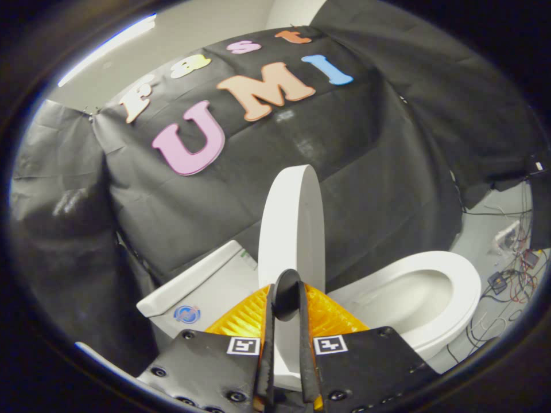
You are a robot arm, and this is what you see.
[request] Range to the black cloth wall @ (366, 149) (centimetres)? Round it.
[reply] 72 centimetres
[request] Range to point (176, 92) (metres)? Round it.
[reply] 0.63 metres
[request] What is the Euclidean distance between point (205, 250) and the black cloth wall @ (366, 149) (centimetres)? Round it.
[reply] 82 centimetres
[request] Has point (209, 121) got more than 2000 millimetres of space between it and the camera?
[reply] no
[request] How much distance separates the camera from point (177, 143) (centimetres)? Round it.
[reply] 66 centimetres
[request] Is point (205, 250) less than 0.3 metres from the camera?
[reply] no
